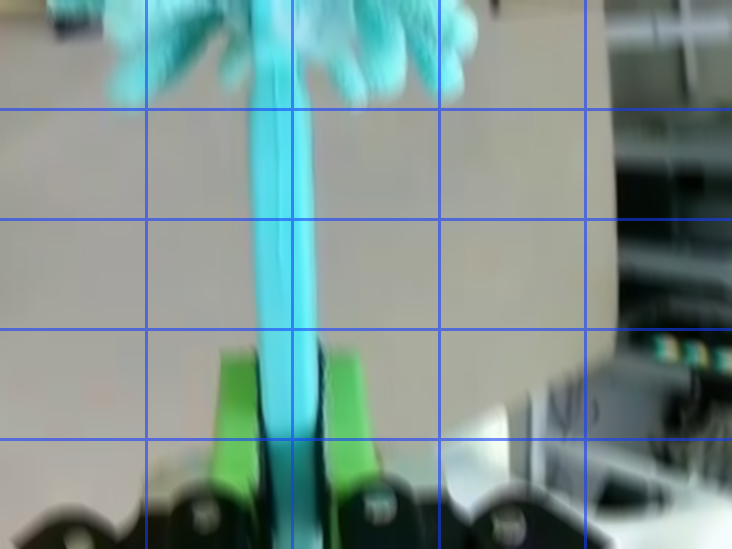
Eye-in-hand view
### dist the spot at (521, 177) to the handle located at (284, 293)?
673 millimetres

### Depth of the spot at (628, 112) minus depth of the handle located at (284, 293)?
2295 millimetres

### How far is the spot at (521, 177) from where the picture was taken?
769 millimetres

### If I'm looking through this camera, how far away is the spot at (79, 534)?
102 millimetres

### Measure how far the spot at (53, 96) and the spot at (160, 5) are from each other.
418 millimetres

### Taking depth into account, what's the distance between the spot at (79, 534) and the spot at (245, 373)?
45 millimetres

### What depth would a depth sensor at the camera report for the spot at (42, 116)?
467 millimetres

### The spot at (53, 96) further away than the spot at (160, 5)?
yes

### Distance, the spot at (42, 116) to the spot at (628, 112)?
2258 millimetres

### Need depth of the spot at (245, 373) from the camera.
138 millimetres

